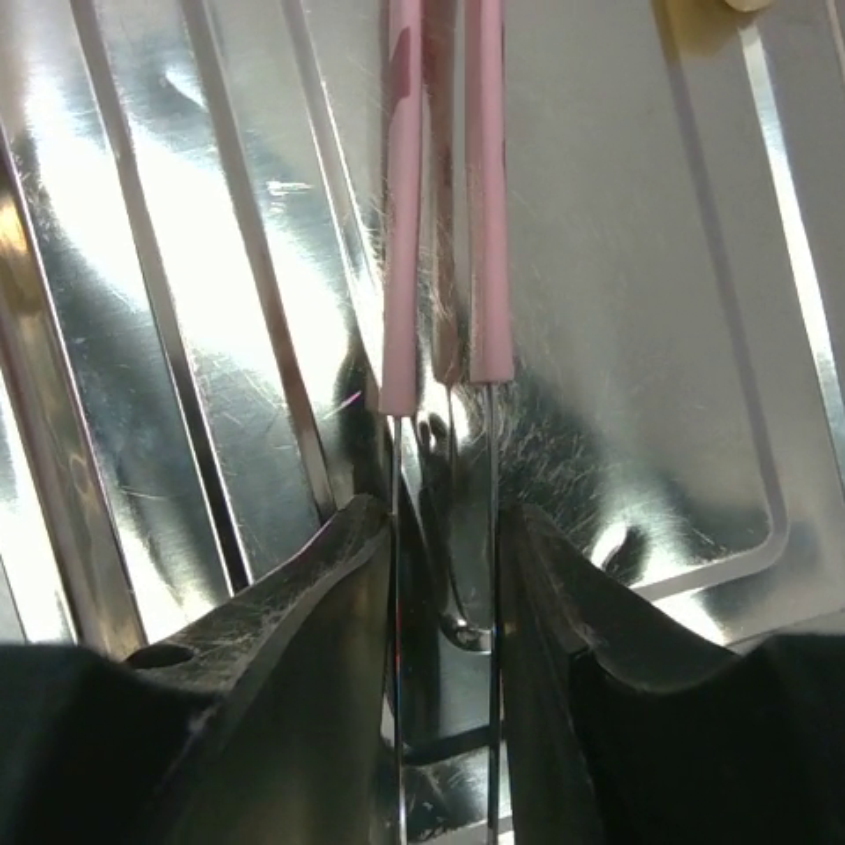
- how far left or right do the fingers have to go to be in line with the metal tray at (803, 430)
[A] right 8.9 cm
[B] left 8.9 cm
- [A] right 8.9 cm
- What is the remaining forward travel for the fingers to reach the metal tray?
[A] 2.6 cm
[B] 3.9 cm
[C] 1.7 cm
[D] 1.1 cm
- [B] 3.9 cm
